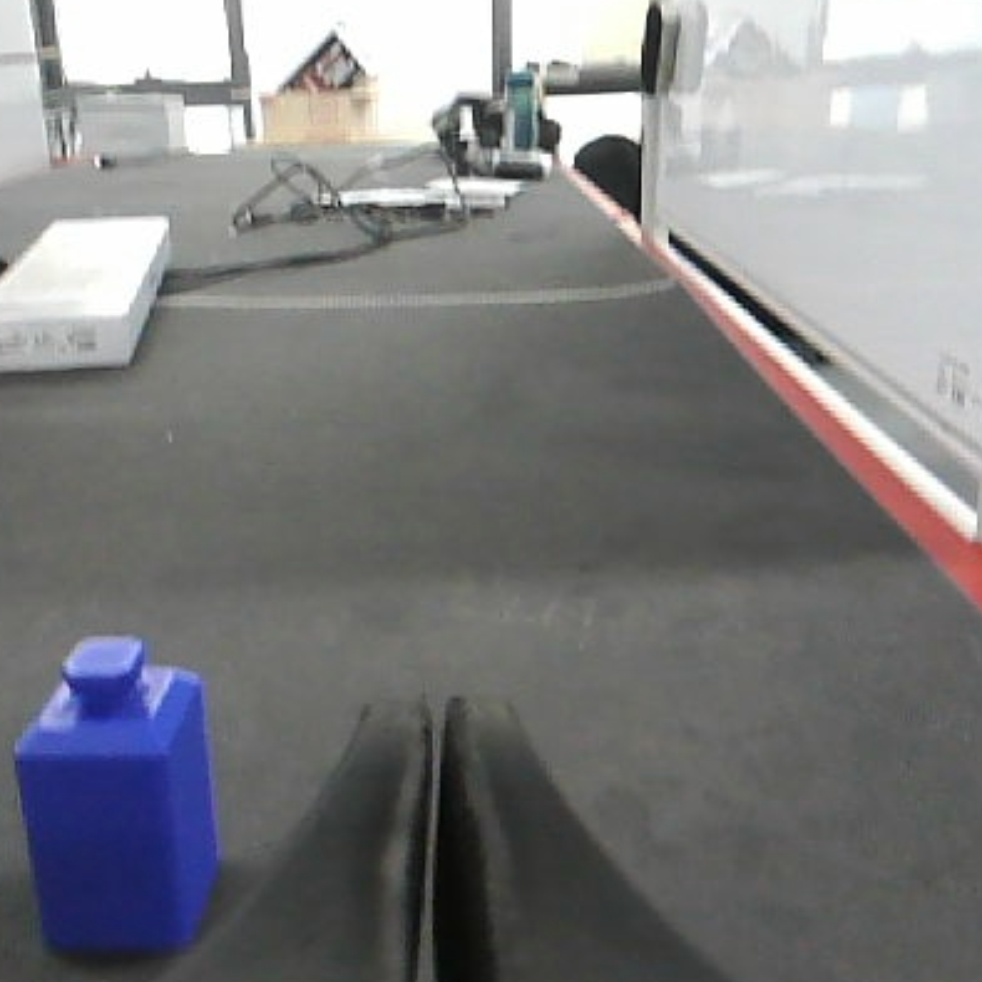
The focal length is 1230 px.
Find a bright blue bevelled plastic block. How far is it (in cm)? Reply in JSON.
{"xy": [110, 764], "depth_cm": 35.3}
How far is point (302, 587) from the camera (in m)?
0.623
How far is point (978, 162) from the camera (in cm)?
68.0
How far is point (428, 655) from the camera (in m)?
0.551
